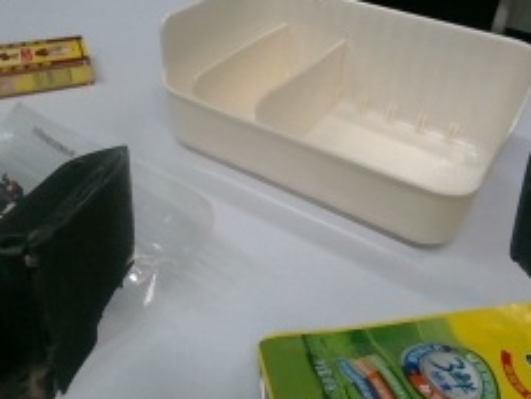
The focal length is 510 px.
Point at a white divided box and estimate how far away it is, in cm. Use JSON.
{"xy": [351, 105], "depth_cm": 42.2}
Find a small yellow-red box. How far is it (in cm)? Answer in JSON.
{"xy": [15, 70], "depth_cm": 41.9}
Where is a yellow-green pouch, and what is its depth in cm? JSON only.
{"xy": [455, 374], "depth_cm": 21.6}
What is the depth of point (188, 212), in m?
0.322
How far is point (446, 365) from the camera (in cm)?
21.9
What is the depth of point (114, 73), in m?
0.471
